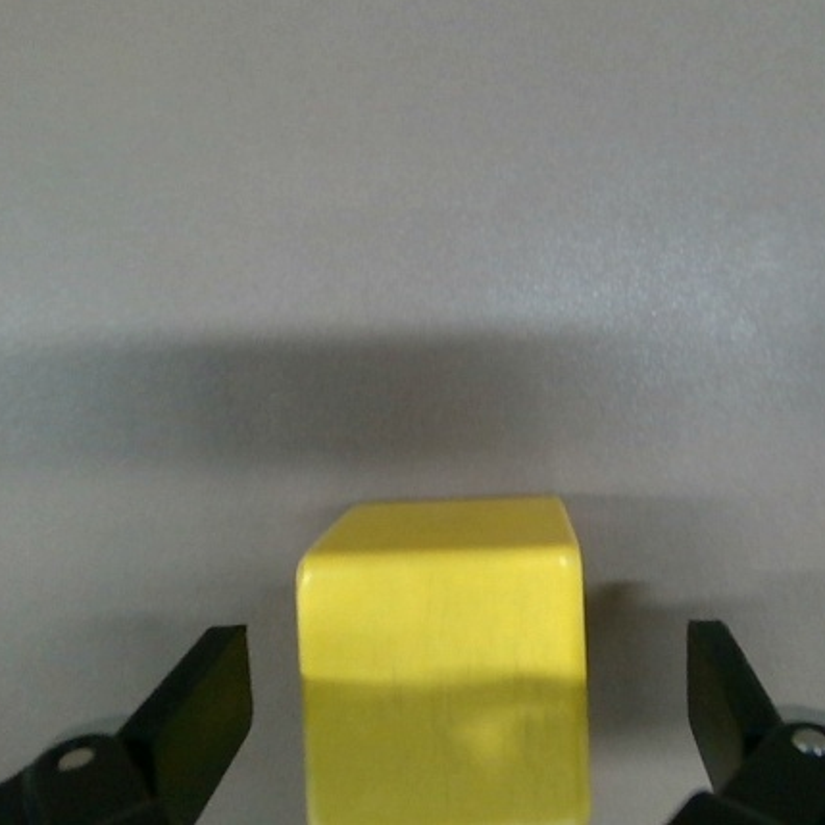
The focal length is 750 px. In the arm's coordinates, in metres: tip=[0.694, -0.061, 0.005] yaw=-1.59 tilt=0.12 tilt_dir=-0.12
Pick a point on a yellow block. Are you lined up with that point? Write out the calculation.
Yellow block: at (443, 641)
Where the gripper would land: (469, 637)
Gap right in the image ≈ -0.002 m
Gap up in the image ≈ 0.013 m
Image right, in the arm's axes = (cos(yaw), sin(yaw)) = (cos(-1.59), sin(-1.59)) = (-0.019, -1.000)
Image up, in the arm's axes = (-sin(yaw), cos(yaw)) = (1.000, -0.019)
Move = gap right × image right + gap up × image up = -0.002 × (-0.019, -1.000) + 0.013 × (1.000, -0.019) = (0.013, 0.002) m
New position = tip + move = (0.694, -0.061) + (0.013, 0.002) = (0.707, -0.059) m
Distance to move = √(0.013² + 0.002²) = 0.013 m
Lined up (within 0.02 m)? 0.013 < 0.02, so yes
